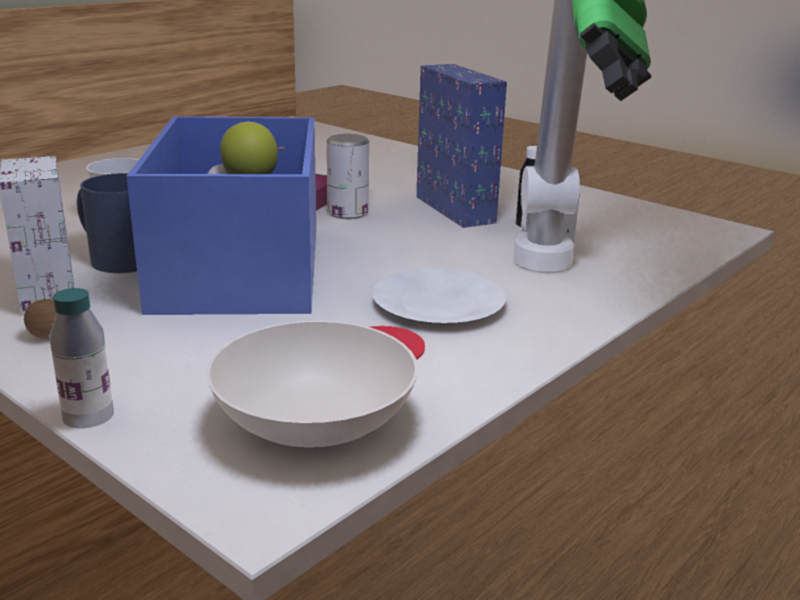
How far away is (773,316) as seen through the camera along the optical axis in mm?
3215

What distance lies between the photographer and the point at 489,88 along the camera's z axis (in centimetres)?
125.1

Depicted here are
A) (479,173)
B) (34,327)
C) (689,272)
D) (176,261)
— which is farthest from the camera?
(479,173)

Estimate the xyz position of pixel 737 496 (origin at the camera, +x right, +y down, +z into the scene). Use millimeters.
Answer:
(866, 504, 2206)

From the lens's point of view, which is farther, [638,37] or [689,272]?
[689,272]

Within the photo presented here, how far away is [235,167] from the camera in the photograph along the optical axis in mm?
1091

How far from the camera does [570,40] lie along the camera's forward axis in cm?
102.6

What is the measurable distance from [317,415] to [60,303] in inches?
9.92

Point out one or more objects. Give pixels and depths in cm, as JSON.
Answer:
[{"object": "box", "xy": [460, 143], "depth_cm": 129.1}, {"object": "can", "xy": [347, 176], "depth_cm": 131.8}]

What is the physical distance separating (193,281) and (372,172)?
0.656 m

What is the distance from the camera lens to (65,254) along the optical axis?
3.274 feet

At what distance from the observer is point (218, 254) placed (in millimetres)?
993

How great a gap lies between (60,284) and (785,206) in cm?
422.5

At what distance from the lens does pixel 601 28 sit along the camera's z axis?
813 mm

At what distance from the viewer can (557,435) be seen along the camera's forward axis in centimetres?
244.5

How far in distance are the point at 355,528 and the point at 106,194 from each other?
60.0 cm

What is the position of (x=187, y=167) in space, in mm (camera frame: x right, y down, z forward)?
(-308, -192, 1244)

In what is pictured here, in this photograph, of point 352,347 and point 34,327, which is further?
point 34,327
